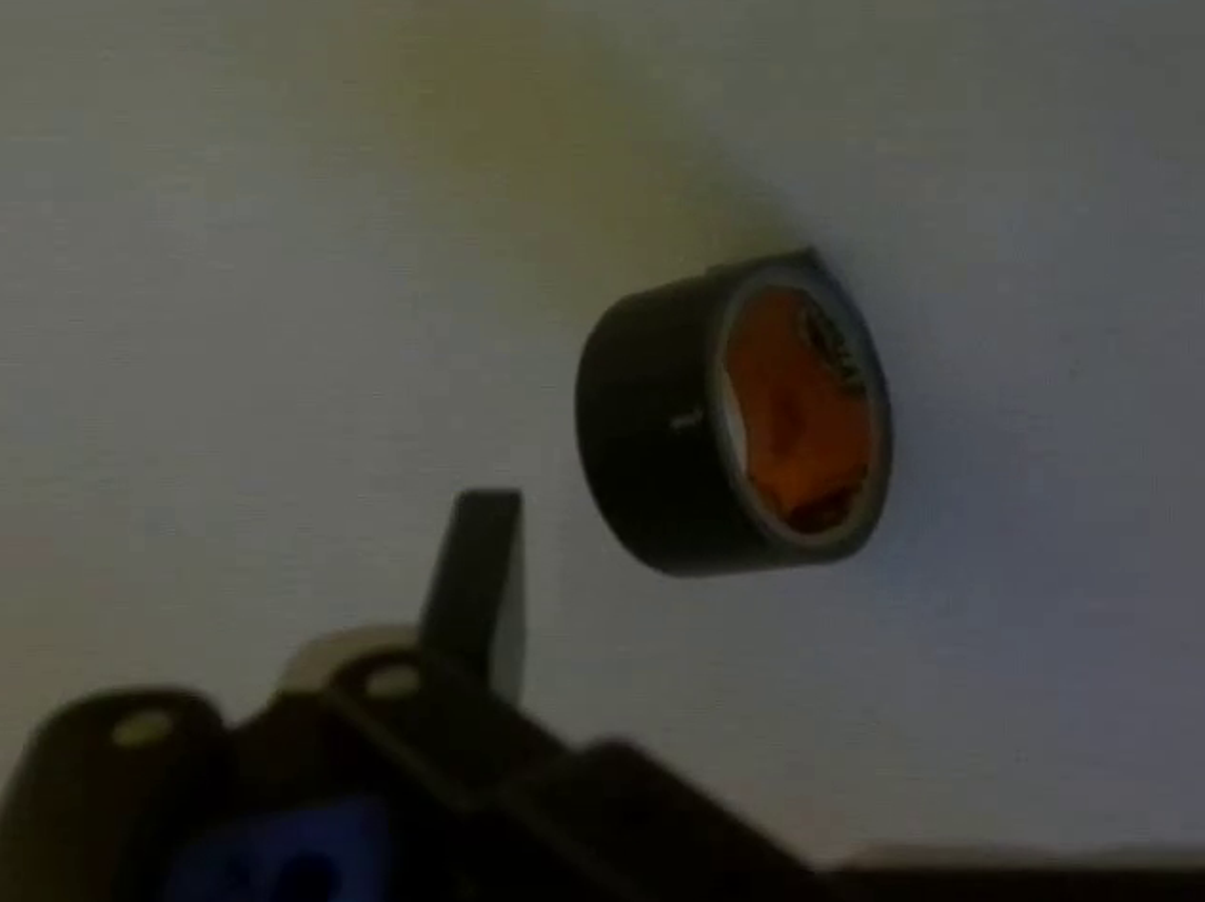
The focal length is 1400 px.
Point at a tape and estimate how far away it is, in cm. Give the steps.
Location: (714, 425)
Edges: (713, 271), (751, 571)
Size in the image = √((751 − 713)² + (571 − 271)²) = 302 px
Actual size ≈ 4.5 cm
Depth = focal length × actual size / size in the image = 1400 × 4.5 / 302 = 20.9 cm
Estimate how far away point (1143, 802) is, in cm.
23.1
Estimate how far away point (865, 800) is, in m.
0.267
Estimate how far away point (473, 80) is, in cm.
25.7
